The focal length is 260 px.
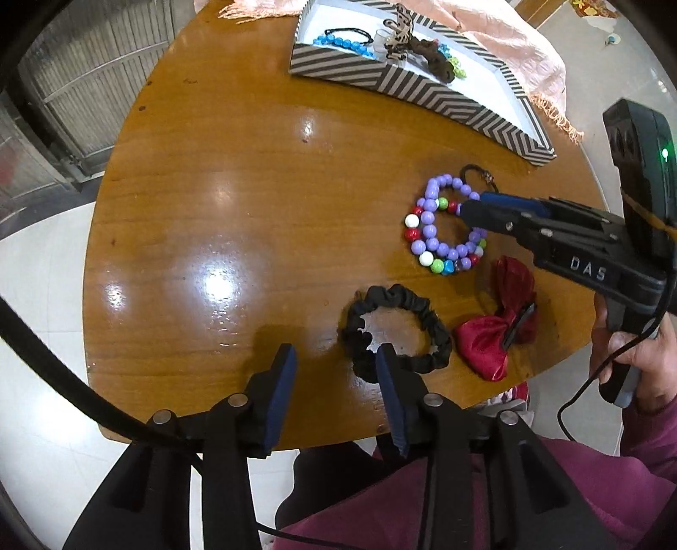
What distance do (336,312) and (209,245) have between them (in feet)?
0.280

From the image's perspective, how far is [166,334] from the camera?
0.407 feet

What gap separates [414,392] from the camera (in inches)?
3.32

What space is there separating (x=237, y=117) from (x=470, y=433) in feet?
0.748

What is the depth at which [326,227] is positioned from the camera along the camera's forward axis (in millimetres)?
158

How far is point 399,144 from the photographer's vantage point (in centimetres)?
18.5

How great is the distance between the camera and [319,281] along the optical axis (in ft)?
0.497

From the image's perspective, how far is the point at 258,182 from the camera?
15.2cm

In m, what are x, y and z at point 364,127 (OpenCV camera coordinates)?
(0.021, -0.125, 0.180)

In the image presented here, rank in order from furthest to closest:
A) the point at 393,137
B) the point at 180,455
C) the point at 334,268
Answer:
the point at 393,137, the point at 334,268, the point at 180,455

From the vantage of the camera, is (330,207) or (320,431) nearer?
(320,431)

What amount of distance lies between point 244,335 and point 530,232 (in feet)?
0.548

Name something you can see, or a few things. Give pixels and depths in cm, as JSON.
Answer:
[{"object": "table", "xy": [237, 198], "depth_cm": 14.7}, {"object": "black scrunchie", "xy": [395, 334], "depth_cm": 15.8}]

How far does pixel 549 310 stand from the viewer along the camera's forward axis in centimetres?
20.6

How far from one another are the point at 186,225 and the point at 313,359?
4.39 inches

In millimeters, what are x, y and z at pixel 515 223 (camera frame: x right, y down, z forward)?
(103, -36, 123)

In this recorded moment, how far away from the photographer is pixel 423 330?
0.163 meters

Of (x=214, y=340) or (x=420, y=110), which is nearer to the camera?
(x=214, y=340)
